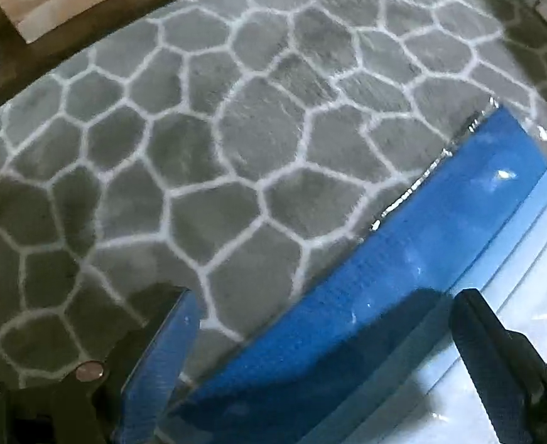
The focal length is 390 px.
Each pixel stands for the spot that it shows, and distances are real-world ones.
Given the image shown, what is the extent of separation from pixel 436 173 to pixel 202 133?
0.288 ft

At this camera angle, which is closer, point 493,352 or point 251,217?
point 493,352

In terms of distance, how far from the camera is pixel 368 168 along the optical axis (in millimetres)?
134

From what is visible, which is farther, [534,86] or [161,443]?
[534,86]

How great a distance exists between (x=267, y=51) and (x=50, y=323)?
13.9cm

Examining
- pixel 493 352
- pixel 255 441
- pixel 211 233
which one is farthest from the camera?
pixel 211 233

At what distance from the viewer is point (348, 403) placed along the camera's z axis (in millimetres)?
111

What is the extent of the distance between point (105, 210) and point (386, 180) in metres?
0.104

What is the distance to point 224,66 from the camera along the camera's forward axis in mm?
149

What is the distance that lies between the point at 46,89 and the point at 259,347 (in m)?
0.149

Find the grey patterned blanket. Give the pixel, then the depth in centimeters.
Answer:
(202, 89), 14.7 centimeters

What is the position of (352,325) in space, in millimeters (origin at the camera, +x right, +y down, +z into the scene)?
(24, 33, 118)

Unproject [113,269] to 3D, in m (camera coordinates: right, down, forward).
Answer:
(-0.057, 0.017, 0.129)

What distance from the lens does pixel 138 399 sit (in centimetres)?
7.6

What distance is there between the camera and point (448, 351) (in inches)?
4.42

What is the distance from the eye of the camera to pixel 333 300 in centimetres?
12.1

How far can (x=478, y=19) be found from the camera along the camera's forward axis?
0.503 ft

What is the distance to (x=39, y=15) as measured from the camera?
376 mm
